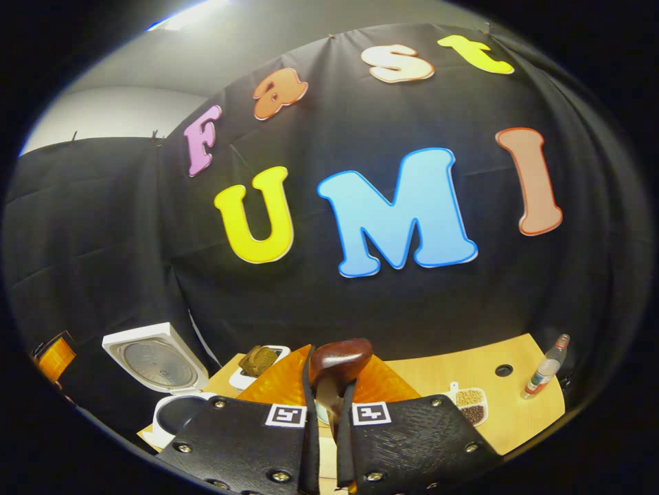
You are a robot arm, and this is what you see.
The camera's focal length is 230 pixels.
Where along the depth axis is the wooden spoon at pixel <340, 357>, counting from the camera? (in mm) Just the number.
87

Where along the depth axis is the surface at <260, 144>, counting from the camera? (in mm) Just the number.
580

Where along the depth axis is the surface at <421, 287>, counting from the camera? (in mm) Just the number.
484

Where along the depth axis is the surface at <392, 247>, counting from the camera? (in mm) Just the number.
489

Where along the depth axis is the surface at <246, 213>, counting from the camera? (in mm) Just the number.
639

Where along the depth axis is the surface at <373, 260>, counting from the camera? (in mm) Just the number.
515

